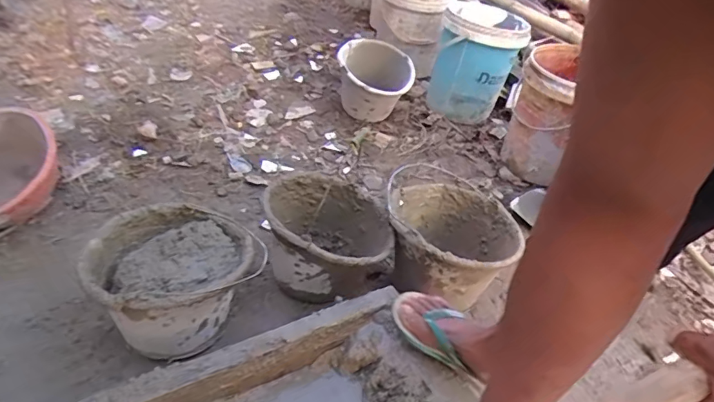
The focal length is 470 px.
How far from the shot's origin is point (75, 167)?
4.364 feet

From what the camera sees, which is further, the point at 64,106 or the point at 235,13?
the point at 235,13

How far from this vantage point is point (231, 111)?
1.677m

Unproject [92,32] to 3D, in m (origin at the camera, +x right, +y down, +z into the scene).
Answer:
(-1.105, -0.705, 1.959)

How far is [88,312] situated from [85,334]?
0.178ft

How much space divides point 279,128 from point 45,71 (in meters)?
0.889

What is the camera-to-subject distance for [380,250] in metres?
0.990

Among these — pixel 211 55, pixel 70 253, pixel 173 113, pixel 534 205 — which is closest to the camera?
pixel 70 253

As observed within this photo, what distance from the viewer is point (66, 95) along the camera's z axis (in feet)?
5.219

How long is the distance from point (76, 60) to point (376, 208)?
1.395 metres

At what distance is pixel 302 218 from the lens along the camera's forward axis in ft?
3.813

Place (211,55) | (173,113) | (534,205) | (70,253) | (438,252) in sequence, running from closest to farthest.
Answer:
(438,252)
(70,253)
(534,205)
(173,113)
(211,55)

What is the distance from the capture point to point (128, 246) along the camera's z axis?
0.962 m

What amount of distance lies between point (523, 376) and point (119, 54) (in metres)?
1.974

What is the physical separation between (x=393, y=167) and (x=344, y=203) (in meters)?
0.448

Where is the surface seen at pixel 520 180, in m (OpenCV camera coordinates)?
(0.537, -0.069, 1.546)

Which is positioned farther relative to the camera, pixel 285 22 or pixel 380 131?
pixel 285 22

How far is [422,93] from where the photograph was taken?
1.931 metres

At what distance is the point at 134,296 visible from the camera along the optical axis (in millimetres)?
770

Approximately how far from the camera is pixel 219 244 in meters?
0.944

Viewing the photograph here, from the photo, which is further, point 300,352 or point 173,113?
point 173,113

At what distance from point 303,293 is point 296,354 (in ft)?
0.783

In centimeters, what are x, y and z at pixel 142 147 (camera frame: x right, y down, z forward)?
(-66.5, -16.7, 145.3)
